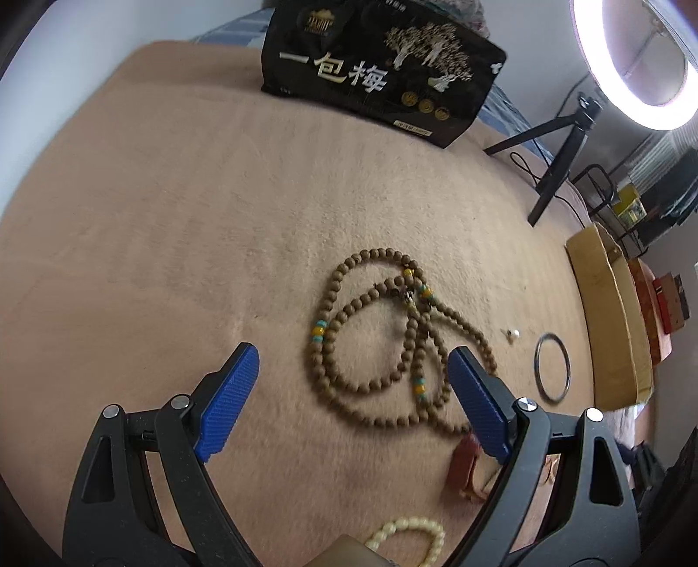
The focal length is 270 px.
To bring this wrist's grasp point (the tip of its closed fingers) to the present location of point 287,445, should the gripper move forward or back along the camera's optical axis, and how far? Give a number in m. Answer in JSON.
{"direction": "back", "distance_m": 0.019}

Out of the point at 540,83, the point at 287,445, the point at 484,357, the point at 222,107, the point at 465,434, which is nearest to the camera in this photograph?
the point at 287,445

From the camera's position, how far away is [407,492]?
0.378ft

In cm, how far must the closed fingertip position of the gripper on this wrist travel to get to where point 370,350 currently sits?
2.3

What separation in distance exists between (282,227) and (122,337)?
119mm

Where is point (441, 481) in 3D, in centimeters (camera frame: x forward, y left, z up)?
(12.3, -5.7, -12.8)

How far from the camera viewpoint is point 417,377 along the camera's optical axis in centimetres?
14.8

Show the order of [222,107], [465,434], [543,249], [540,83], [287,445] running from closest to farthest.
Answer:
[287,445], [465,434], [222,107], [543,249], [540,83]

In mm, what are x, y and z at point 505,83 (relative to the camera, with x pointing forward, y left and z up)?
(1095, -933, 1151)

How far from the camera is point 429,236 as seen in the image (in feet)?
0.670

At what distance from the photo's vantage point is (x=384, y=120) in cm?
25.7

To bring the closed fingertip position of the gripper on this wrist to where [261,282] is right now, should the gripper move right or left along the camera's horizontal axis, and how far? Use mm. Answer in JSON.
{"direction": "left", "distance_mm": 49}

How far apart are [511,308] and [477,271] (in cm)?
4.7

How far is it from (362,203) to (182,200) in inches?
5.09

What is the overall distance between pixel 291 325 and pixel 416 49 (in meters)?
0.269

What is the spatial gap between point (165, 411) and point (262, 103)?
26.7 cm

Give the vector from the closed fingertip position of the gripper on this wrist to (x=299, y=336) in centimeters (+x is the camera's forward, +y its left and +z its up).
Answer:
(0.8, 2.6, 0.2)

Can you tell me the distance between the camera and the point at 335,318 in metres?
0.149

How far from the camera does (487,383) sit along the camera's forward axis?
0.080 metres

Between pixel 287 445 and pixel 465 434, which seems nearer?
pixel 287 445

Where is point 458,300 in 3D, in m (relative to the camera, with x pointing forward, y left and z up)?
(0.187, -0.080, -0.019)

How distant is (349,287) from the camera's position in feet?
0.532

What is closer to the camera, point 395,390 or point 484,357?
point 395,390

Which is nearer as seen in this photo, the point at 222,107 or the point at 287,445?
the point at 287,445

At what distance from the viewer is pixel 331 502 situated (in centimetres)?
10.3

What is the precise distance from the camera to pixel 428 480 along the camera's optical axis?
0.121 meters

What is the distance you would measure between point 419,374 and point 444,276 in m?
0.078
